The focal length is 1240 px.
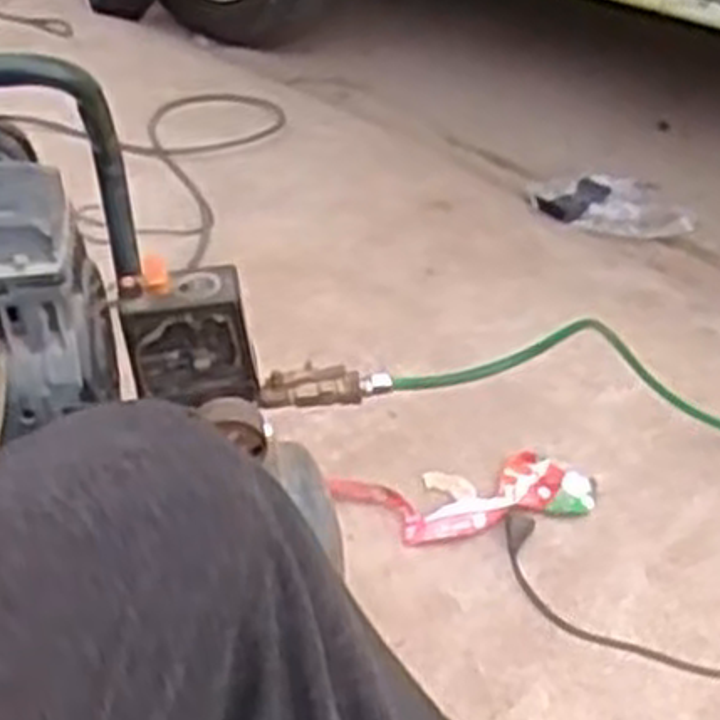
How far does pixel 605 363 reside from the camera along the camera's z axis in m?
1.339

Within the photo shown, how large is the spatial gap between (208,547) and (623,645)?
0.692 meters

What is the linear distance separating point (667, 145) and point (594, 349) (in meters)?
0.585

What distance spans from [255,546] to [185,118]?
1.412 m

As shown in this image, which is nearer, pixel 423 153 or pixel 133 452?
pixel 133 452

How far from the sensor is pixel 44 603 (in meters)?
0.440

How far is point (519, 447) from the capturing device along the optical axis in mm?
1282

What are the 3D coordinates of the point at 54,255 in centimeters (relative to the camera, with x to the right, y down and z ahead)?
(-17.8, -5.9, 77.6)

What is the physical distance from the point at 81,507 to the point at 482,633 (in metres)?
0.686

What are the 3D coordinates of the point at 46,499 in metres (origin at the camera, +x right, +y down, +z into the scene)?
(-0.110, 0.050, 0.454)

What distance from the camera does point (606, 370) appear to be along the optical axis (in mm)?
1338

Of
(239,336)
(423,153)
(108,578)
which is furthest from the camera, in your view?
(423,153)

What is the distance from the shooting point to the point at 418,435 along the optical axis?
128.6 cm

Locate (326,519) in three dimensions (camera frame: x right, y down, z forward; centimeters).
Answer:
(-2.6, 12.3, 95.9)

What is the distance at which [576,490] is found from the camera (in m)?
1.199

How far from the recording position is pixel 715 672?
1028 mm

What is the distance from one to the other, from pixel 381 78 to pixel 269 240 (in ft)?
1.840

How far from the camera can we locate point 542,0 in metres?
1.763

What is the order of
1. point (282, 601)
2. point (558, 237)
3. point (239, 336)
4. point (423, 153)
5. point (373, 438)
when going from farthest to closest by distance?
point (423, 153)
point (558, 237)
point (373, 438)
point (239, 336)
point (282, 601)

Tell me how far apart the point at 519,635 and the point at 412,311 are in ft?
1.659

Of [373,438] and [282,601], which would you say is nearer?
[282,601]

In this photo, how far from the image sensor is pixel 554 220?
1684 millimetres

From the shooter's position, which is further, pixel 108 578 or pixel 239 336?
pixel 239 336
